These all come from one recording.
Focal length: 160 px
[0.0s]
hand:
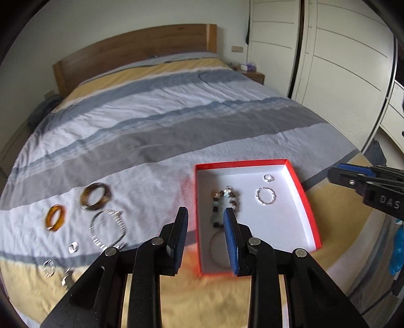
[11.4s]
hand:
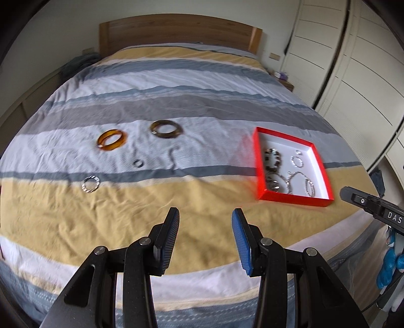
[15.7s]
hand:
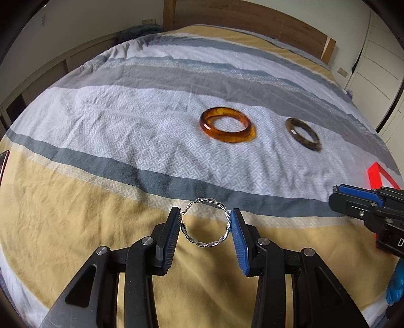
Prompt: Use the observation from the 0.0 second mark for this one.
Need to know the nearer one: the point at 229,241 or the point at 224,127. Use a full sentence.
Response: Looking at the point at 229,241 and the point at 224,127, what sits nearer the lens is the point at 229,241.

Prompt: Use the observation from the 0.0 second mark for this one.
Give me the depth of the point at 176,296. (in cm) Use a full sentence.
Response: The point at 176,296 is at a depth of 17.0 centimetres.

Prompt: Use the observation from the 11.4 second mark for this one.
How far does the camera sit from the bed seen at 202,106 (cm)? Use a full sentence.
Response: The photo places the bed seen at 202,106 at a depth of 47.8 centimetres.

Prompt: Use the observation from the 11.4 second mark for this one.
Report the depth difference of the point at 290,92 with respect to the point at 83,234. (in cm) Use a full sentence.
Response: Along the viewing axis, the point at 290,92 lies beyond the point at 83,234 by 71.3 centimetres.

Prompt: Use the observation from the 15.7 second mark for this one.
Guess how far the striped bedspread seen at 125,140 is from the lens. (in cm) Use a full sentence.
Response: The camera depth at the striped bedspread seen at 125,140 is 17.2 centimetres.

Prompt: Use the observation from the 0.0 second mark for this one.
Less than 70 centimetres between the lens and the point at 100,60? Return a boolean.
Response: false

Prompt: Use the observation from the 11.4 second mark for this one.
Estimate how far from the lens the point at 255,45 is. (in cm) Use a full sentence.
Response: As far as I can tell, the point at 255,45 is 133.7 centimetres from the camera.

